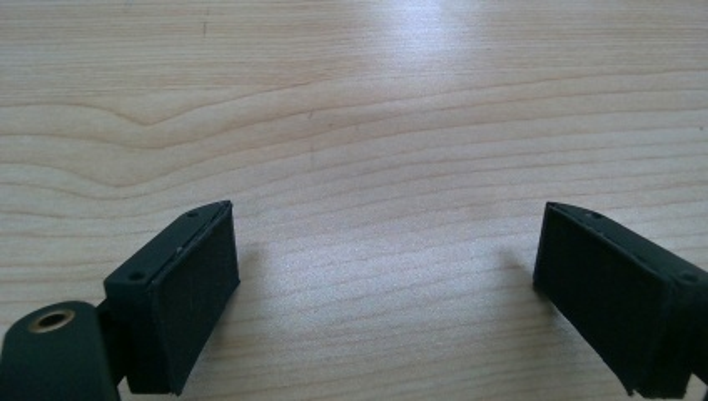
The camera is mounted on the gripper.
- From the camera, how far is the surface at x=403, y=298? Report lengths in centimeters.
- 10 cm.
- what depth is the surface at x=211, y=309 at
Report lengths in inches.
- 3 in.
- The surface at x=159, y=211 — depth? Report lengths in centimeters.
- 11 cm.
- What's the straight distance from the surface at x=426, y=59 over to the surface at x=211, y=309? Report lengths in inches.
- 5 in.
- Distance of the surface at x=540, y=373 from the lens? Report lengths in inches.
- 4 in.
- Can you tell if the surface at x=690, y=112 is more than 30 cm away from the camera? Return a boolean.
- False
